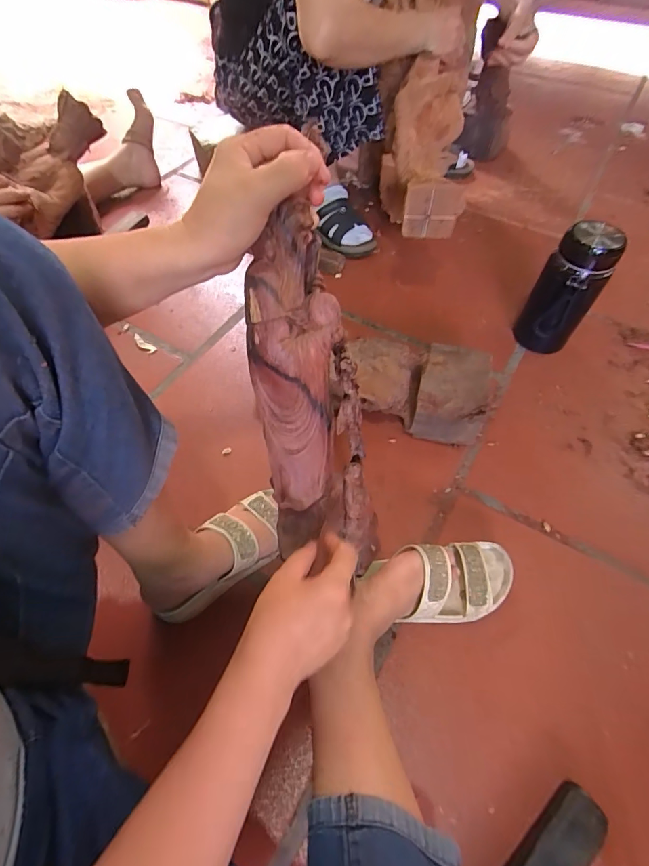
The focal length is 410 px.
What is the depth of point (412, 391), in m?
0.61
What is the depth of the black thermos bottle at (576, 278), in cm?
69.0
